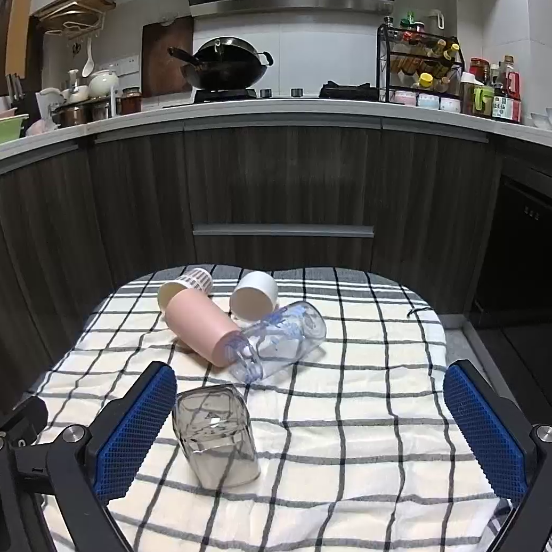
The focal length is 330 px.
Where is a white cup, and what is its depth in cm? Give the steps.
Position in the image: (256, 295)
Opposite edges: (244, 319), (267, 273)
Size in the image = √((267 − 244)² + (319 − 273)²) = 51 px
Real size ≈ 7.8 cm
Depth = focal length × real size / size in the image = 330 × 7.8 / 51 = 50.5 cm
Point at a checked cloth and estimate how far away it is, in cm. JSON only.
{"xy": [371, 495], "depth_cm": 24.9}
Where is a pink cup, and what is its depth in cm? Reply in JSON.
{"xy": [193, 317], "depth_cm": 41.0}
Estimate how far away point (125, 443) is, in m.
0.07
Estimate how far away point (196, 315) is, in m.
0.41
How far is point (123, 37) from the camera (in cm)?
111.0
